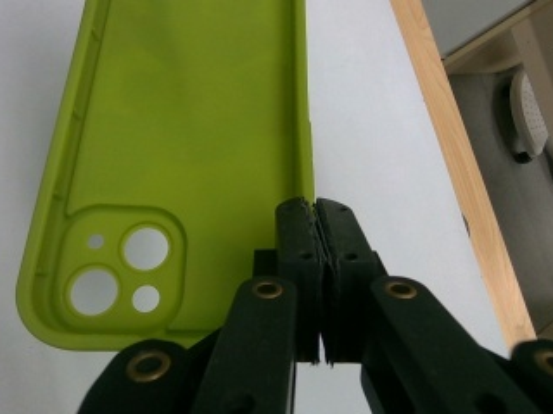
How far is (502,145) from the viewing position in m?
1.696

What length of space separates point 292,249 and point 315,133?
0.859 feet

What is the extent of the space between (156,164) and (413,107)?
14.23 inches

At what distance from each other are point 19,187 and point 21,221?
0.78 inches

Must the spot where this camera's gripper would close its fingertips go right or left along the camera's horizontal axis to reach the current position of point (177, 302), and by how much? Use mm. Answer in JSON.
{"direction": "left", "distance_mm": 33}

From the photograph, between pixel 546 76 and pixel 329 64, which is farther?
pixel 546 76

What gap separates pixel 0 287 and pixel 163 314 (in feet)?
0.535

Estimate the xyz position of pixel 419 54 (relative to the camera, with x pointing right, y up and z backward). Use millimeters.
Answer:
(177, 190, -463)

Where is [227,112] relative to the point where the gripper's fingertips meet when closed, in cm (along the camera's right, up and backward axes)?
(-2.3, 3.4, 0.3)

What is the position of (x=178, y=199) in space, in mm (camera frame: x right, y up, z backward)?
(-25, 2, -97)

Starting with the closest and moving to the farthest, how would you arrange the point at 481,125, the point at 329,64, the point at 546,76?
the point at 329,64
the point at 546,76
the point at 481,125

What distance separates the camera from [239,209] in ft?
0.323

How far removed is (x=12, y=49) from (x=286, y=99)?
0.203 m

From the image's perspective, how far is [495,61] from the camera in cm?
158.9

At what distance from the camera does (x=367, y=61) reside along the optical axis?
0.379 m

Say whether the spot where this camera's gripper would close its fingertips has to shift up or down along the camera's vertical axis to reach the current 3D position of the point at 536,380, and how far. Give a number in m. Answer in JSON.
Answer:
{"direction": "down", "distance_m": 0.017}

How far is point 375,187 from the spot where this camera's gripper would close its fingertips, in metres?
0.251

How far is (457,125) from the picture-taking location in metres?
0.472

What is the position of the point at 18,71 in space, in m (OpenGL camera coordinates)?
(-0.153, 0.081, -0.222)

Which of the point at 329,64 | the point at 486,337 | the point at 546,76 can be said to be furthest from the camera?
the point at 546,76

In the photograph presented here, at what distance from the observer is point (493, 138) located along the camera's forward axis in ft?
5.503

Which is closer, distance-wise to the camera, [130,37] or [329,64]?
[130,37]

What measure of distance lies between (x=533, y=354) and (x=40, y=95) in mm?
263

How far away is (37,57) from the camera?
228 millimetres

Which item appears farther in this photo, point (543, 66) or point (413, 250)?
point (543, 66)

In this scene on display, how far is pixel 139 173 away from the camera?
0.098 metres

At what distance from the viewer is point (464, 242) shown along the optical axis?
0.395m
